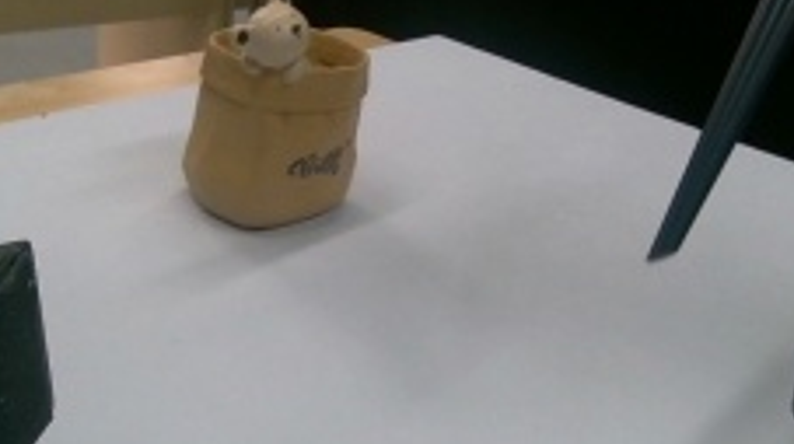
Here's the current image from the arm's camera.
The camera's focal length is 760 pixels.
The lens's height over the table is 18.4 centimeters.
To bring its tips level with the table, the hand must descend 12.5 centimeters.
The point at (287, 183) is 2.5 centimeters above the table.
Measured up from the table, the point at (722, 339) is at 0.0 centimeters.
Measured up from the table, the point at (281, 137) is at 4.7 centimeters.
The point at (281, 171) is 3.1 centimeters above the table.
